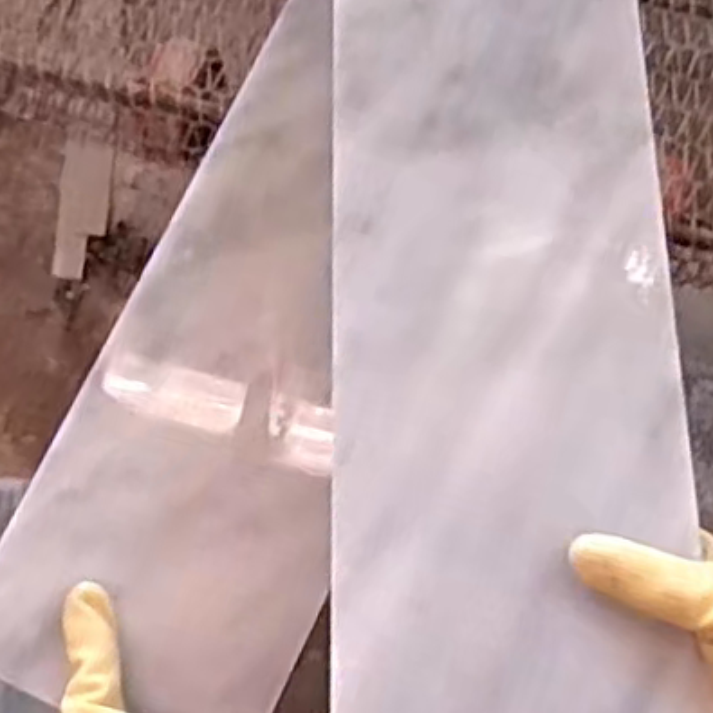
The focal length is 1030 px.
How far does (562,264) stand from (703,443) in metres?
0.982

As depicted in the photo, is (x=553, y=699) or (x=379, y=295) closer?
(x=553, y=699)

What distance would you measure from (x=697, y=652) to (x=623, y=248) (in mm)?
181

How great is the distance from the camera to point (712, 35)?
564mm

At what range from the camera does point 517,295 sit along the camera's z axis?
0.470 metres

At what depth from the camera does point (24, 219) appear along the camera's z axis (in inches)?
54.82

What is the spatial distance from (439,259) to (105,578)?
224 mm

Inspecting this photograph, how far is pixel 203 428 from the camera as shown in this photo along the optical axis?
20.59 inches

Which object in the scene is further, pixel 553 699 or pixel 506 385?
pixel 506 385

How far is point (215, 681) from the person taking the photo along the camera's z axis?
0.507 metres

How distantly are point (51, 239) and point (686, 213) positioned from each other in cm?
102.7

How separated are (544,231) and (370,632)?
0.650 ft

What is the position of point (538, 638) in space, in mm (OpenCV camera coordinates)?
(75, 114, 419)

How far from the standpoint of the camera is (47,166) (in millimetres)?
1395

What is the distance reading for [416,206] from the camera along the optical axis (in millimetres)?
482

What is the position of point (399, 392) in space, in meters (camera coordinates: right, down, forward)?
(0.020, 0.016, 0.455)

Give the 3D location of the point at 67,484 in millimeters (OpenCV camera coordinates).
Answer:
(-142, 63, 517)

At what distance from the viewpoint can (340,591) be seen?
1.402 feet

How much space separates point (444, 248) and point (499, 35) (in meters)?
0.121

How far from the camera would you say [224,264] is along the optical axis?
53.8cm
